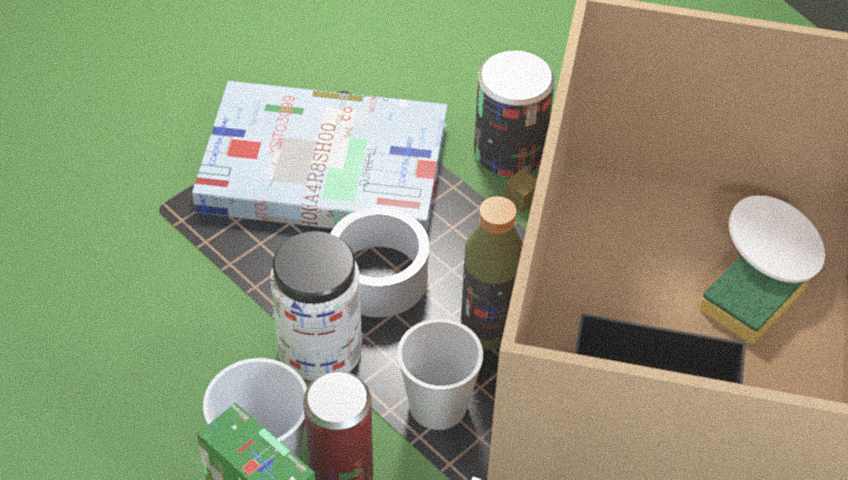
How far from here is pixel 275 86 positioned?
1452 millimetres

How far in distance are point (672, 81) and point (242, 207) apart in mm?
426

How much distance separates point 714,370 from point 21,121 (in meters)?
0.744

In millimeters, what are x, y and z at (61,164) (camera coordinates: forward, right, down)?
(1420, -365, -76)

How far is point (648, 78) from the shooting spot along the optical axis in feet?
4.301

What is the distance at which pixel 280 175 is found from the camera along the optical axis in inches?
54.10

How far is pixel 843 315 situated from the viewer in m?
1.308

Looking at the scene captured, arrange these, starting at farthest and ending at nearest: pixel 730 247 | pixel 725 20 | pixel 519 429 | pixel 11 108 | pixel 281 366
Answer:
pixel 11 108
pixel 730 247
pixel 725 20
pixel 281 366
pixel 519 429

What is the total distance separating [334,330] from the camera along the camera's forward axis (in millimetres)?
1194

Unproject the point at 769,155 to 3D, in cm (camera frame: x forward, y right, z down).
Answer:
(135.3, 33.2, -8.1)

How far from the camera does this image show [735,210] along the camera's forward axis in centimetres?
131.8

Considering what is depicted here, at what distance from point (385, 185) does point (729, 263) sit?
33.8cm

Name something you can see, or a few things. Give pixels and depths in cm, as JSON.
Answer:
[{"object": "block", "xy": [521, 190], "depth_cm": 137.3}]

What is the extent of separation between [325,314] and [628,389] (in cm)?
28.1

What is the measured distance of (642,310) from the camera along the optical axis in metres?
1.308

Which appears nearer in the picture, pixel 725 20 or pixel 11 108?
pixel 725 20

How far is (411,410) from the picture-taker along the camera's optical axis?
1.228m

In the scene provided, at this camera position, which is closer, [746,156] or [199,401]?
[199,401]
